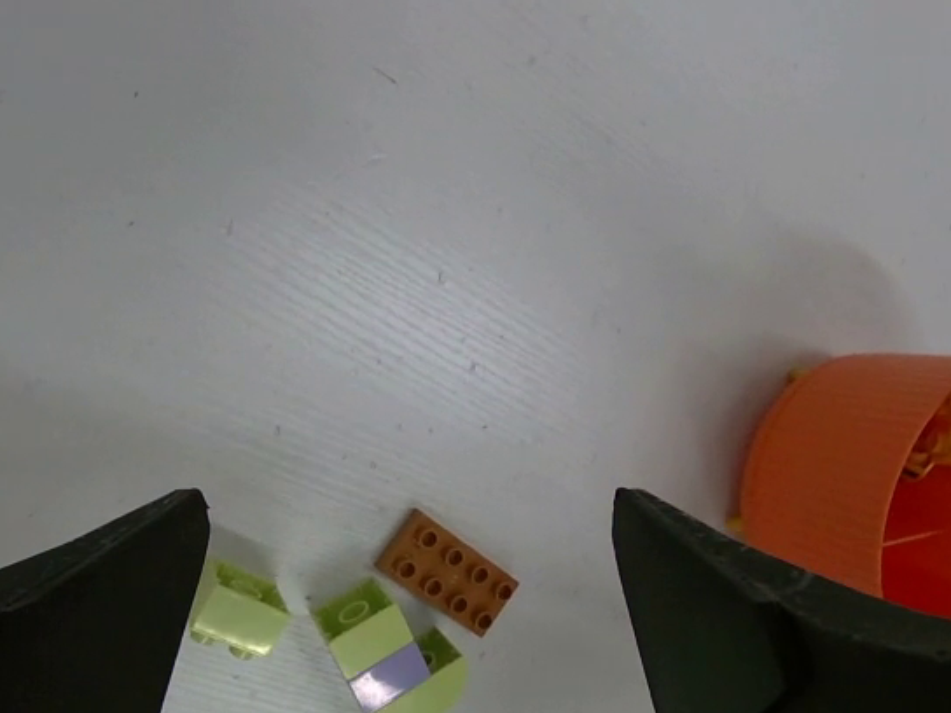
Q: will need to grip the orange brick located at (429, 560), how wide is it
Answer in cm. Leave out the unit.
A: 3.1
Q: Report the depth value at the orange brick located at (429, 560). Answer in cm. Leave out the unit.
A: 30.2
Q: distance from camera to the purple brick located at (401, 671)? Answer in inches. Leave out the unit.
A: 11.0
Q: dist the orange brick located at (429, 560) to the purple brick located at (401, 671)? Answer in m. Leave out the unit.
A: 0.049
